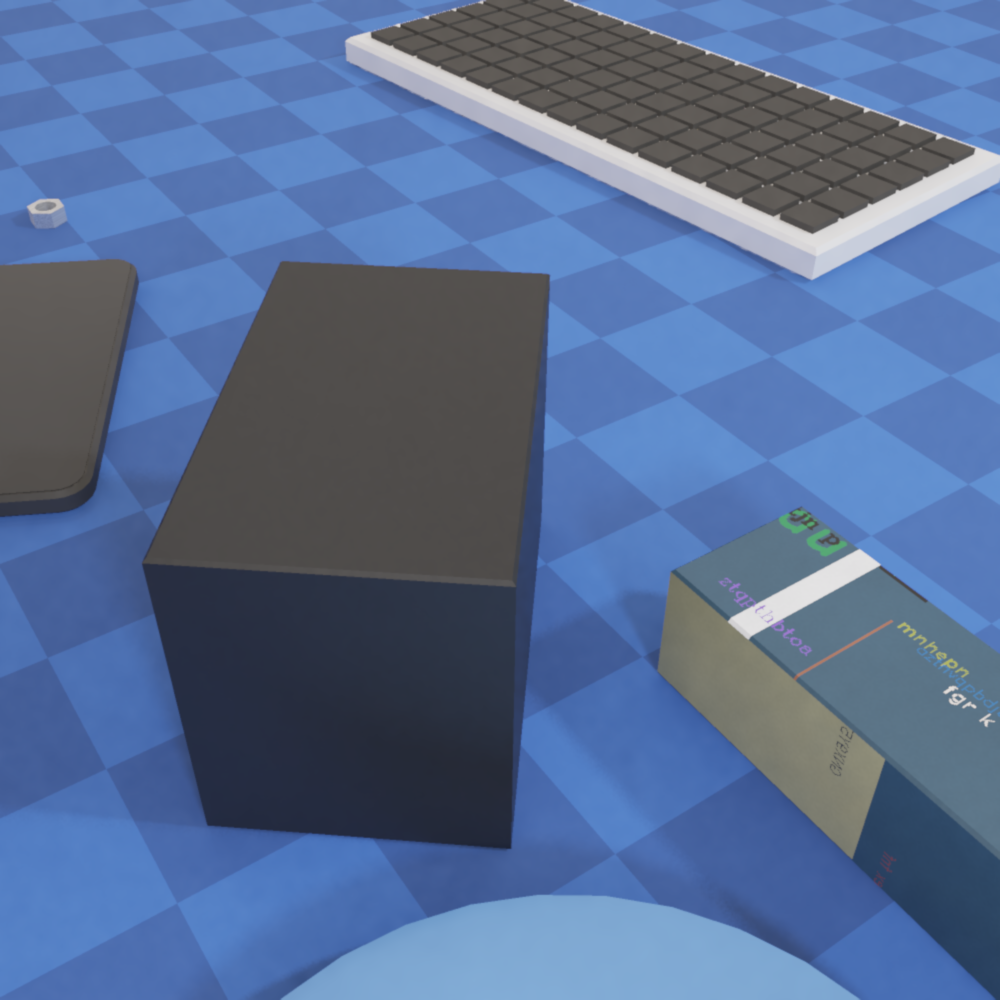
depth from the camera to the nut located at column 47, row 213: 48.8 centimeters
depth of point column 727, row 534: 35.1 centimeters
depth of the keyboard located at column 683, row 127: 53.2 centimeters
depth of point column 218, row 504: 23.3 centimeters
